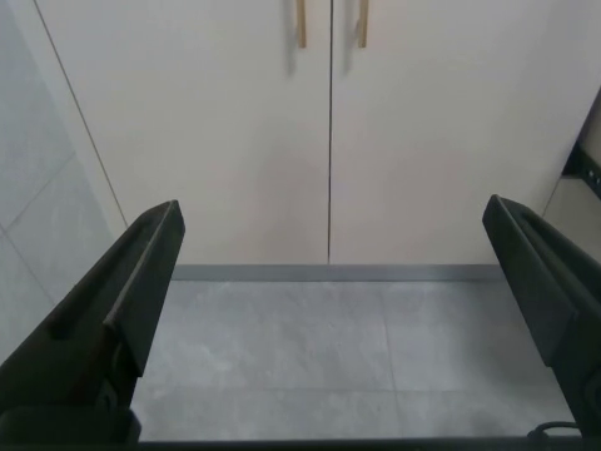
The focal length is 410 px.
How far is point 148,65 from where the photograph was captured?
608 mm

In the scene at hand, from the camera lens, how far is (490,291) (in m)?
0.95

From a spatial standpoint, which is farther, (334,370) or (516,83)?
(334,370)

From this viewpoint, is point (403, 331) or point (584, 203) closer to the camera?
point (584, 203)

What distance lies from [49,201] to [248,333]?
47.7 cm

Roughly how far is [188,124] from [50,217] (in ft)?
0.87

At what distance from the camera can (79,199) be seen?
0.72 meters

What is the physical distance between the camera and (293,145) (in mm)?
691

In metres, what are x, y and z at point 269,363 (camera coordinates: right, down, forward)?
(-0.064, 0.292, 0.848)

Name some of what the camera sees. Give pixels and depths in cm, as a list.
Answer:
- cabinet doors (332, 113): 65.1 cm

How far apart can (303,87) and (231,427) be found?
2.024 feet

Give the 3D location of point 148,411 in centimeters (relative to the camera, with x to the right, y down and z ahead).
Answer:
(-29.4, 36.0, 77.4)

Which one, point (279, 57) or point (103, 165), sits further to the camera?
point (103, 165)

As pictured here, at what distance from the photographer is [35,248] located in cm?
60.9

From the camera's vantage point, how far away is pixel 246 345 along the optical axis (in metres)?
0.88

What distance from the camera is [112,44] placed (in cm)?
58.8

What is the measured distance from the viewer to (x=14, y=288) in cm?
56.5

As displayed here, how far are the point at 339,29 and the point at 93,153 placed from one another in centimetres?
46.7
